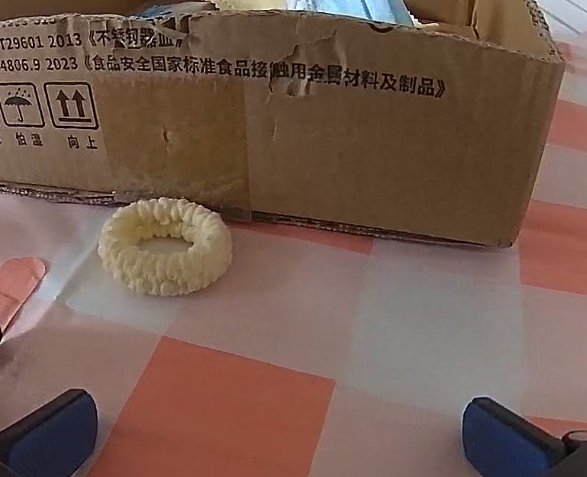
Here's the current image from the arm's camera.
sensor-to-spot at column 359, row 346 distance	17.4 cm
the cream knitted scrunchie at column 164, row 247 z-depth	19.9 cm
line length the cardboard box at column 378, row 158 to the cream knitted scrunchie at column 164, row 247	8.1 cm
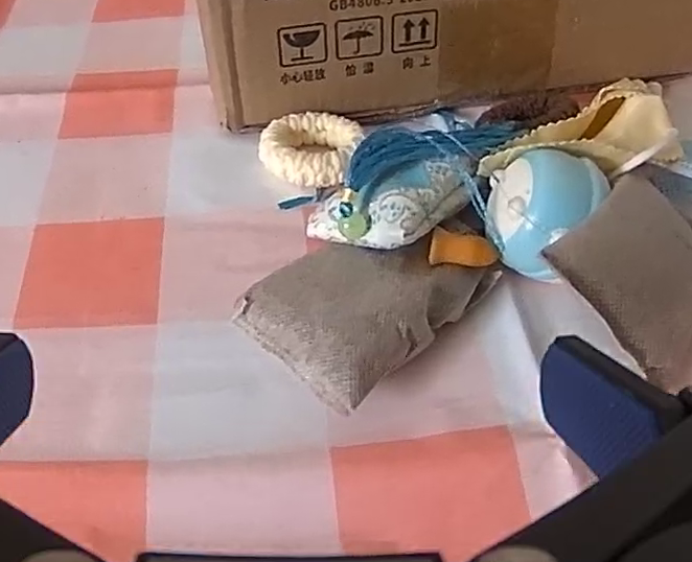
sensor-to-checked cloth at column 87, row 251 distance	29.8 cm
the corrugated cardboard box at column 455, row 21 z-depth	32.0 cm
line length the checked cloth at column 87, row 251 to the smooth ball at column 538, row 204	17.3 cm
